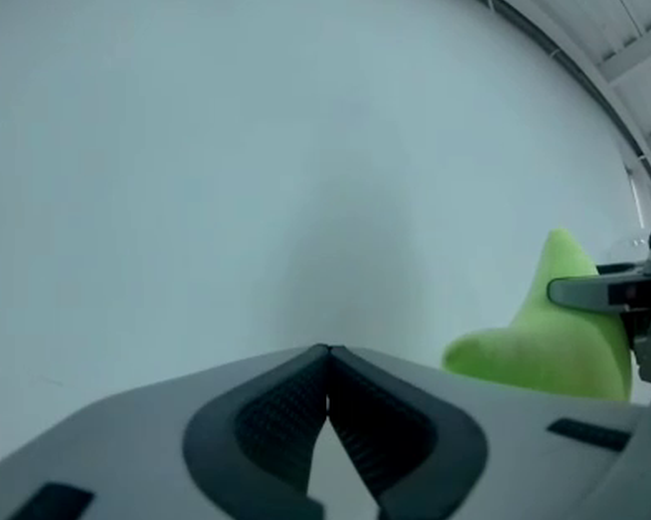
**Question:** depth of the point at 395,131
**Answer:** 47.6 cm

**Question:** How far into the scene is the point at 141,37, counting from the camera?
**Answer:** 33.4 cm

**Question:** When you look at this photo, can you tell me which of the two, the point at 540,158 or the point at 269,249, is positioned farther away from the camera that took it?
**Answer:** the point at 540,158

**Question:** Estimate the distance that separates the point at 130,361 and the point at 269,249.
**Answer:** 26.5 cm

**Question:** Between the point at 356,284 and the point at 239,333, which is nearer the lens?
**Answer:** the point at 239,333

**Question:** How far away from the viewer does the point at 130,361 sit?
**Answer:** 29.5 cm

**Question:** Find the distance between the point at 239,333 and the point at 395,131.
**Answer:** 48.4 cm

